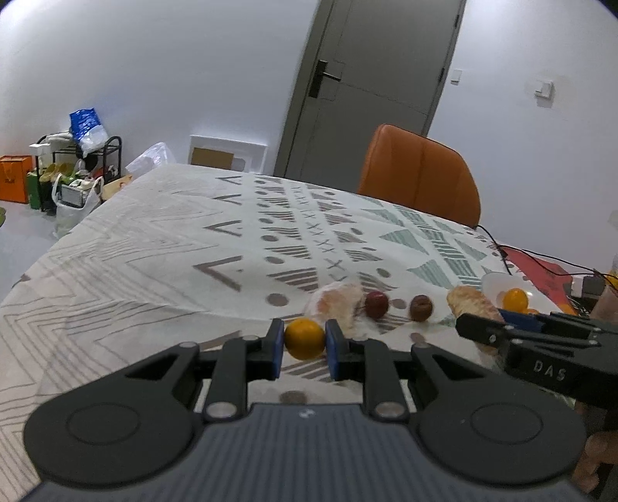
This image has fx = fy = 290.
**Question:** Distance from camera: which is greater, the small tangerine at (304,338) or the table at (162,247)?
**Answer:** Farther: the table

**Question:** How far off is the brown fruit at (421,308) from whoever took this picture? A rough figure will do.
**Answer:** It's roughly 259 millimetres from the lens.

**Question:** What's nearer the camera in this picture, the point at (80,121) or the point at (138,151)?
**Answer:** It looks like the point at (80,121) is nearer.

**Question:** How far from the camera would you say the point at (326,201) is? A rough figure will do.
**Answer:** I'd say 466 millimetres.

